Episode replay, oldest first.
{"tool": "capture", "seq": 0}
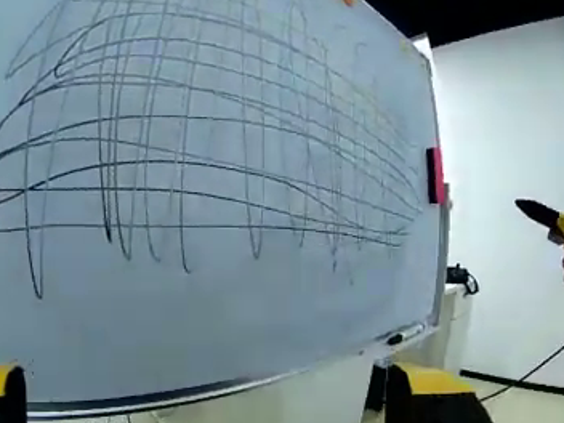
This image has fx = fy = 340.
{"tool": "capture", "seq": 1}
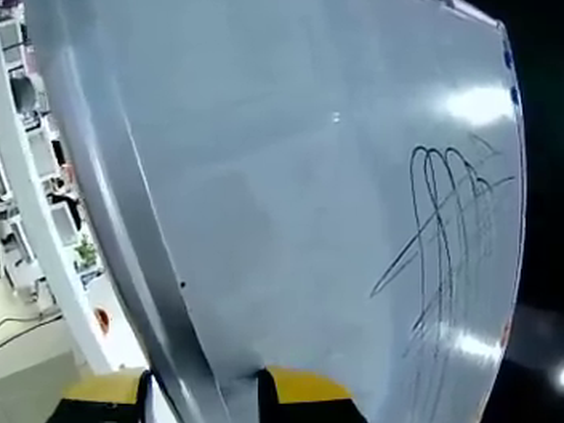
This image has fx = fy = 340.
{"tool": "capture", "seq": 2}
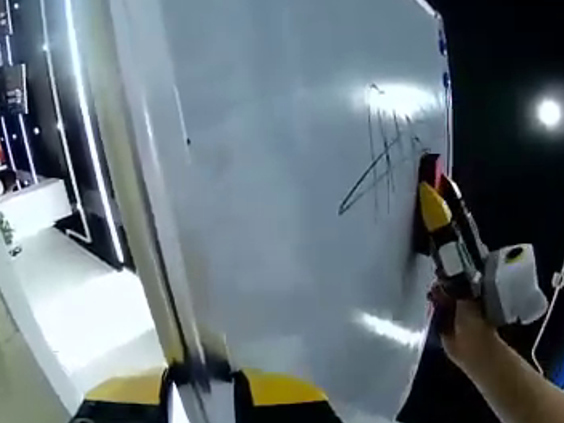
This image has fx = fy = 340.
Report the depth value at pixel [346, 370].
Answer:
From where the picture was taken, pixel [346, 370] is about 21.1 cm away.
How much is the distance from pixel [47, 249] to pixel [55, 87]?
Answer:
The real-world distance between pixel [47, 249] and pixel [55, 87] is approximately 187.7 cm.
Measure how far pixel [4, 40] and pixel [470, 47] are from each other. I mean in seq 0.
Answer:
The estimated distance from pixel [470, 47] to pixel [4, 40] is 345.0 cm.
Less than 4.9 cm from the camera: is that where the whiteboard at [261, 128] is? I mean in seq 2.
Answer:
No
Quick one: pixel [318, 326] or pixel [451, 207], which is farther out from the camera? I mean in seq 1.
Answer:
Between pixel [451, 207] and pixel [318, 326], the one lying at greater depth is pixel [451, 207].
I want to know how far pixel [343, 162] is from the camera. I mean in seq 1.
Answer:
Along the camera's viewing axis, pixel [343, 162] is 12.4 cm out.
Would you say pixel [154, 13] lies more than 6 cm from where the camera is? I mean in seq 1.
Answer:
Yes
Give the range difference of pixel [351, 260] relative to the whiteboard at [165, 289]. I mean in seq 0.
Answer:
Measured from the camera, pixel [351, 260] sits behind the whiteboard at [165, 289] by 18.3 cm.
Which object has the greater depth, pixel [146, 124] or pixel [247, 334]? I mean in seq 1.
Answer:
In terms of distance to the camera, between pixel [146, 124] and pixel [247, 334] the larger belongs to pixel [247, 334].
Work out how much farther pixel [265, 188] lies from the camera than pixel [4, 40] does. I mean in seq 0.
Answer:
Compared with pixel [4, 40], pixel [265, 188] is farther from the lens by 17.4 cm.
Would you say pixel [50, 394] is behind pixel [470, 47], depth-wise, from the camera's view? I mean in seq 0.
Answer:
No
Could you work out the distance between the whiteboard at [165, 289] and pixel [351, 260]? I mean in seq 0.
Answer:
Between the whiteboard at [165, 289] and pixel [351, 260], the distance is 26.6 cm.
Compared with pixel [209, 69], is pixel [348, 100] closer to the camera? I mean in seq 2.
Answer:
No
